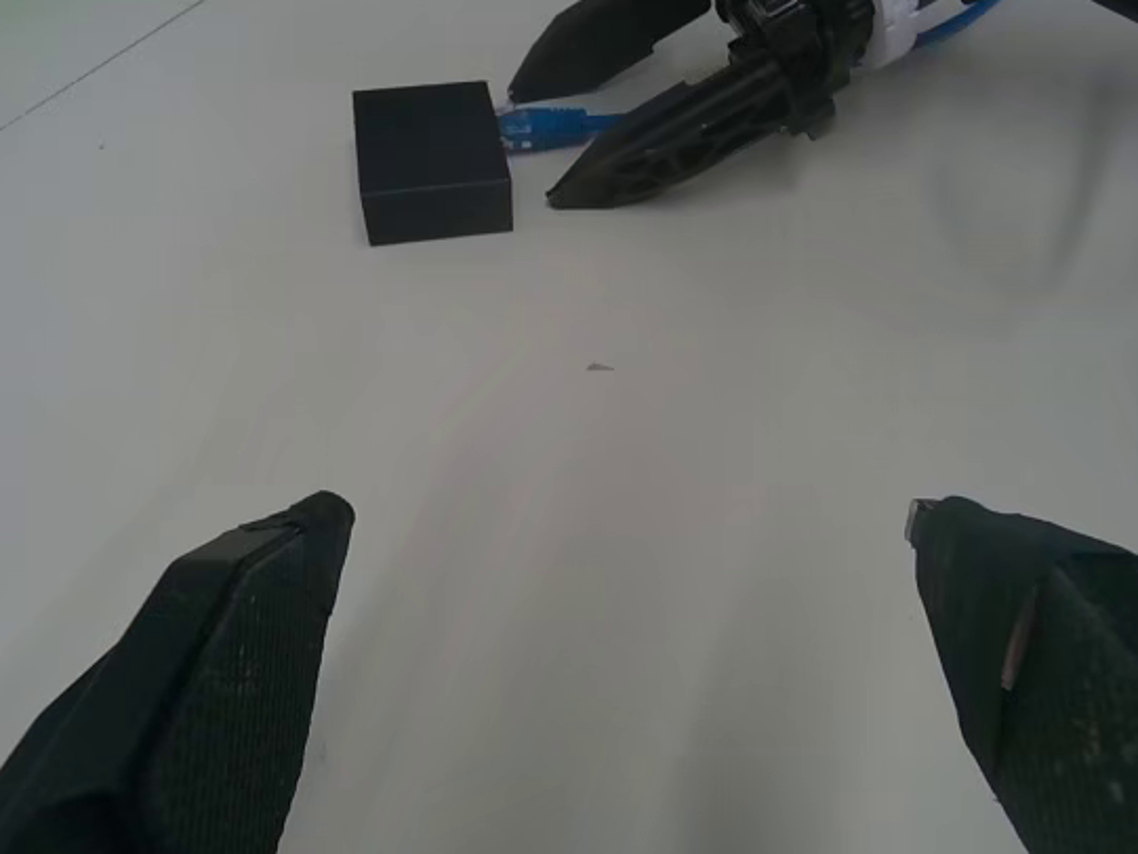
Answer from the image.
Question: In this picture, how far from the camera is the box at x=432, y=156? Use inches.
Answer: 10.4 in

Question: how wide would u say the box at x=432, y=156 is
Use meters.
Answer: 0.046 m

